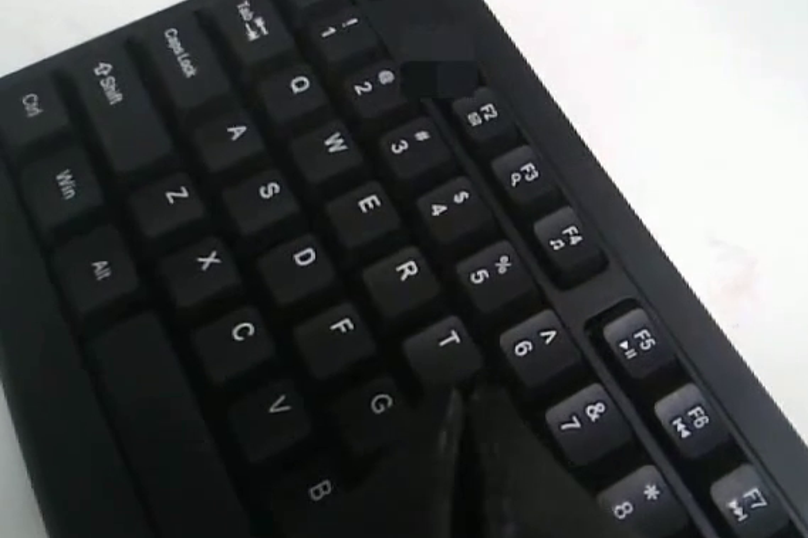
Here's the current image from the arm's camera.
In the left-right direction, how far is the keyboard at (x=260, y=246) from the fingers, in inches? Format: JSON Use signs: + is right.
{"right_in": -1.8}
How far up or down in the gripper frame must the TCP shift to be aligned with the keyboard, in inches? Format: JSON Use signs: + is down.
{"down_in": -1.0}
